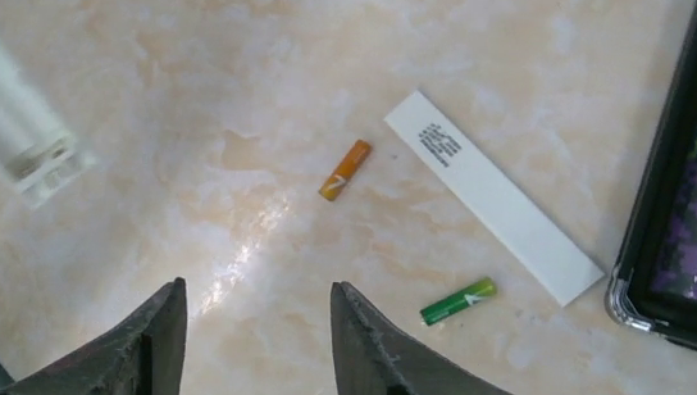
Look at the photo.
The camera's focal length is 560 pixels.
- How far into the scene is the spot at 660,99, counting from the camera?
- approx. 32.9 centimeters
- Let me know the depth of the brownish-red battery at pixel 345,168.
- approx. 35.5 centimeters
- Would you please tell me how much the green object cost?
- Can't tell from the photo.
- Need the closer of the spot at pixel 492,196 and the spot at 46,178 to the camera.
- the spot at 46,178
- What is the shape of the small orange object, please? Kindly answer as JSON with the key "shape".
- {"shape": "cylinder"}
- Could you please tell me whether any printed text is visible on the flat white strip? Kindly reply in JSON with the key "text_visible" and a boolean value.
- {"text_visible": true}
- Which is at less depth: the spot at 174,166 or the green battery at pixel 458,302?
- the green battery at pixel 458,302
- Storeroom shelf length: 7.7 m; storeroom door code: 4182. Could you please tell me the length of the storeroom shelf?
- 7.7 m
